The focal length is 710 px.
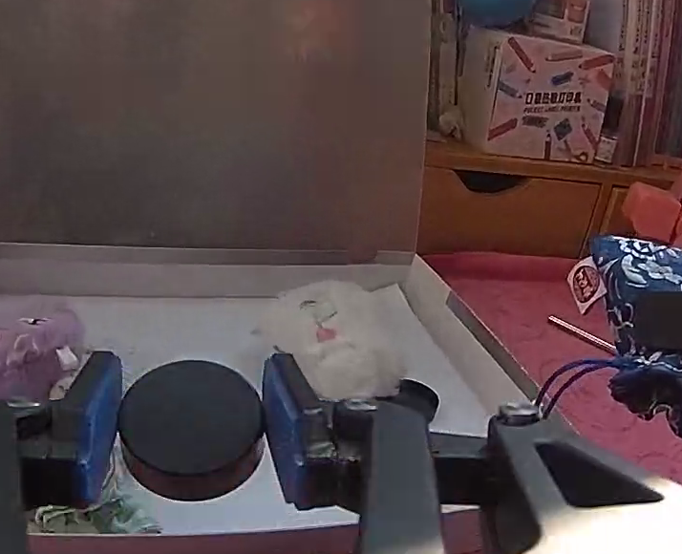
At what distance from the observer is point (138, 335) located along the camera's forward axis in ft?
1.261

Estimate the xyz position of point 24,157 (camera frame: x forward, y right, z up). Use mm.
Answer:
(394, -189, 71)

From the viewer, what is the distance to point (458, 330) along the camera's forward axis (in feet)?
1.408

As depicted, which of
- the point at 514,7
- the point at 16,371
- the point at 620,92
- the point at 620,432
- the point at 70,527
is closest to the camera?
the point at 70,527

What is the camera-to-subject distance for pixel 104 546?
219mm

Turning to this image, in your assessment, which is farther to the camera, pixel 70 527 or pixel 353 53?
pixel 353 53

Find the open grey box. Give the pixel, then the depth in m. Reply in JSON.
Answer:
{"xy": [479, 339], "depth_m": 0.410}

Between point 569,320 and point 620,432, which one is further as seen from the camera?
point 569,320

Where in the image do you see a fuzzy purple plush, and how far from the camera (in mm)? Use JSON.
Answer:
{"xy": [8, 358], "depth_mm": 273}

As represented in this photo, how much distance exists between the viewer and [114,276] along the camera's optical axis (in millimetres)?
410

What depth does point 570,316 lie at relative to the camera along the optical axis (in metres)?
0.528

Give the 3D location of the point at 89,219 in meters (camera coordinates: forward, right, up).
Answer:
(0.417, -0.153, 0.035)

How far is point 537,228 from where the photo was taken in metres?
0.586

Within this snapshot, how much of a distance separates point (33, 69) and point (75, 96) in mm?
31

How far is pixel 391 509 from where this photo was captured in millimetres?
81

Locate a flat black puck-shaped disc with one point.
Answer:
[191, 436]

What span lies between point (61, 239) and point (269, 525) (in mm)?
229

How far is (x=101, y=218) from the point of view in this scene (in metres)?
0.421

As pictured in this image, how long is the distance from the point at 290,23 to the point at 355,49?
0.156 ft

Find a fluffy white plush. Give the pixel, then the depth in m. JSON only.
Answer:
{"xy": [328, 334], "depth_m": 0.365}

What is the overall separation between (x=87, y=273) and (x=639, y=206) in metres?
0.421
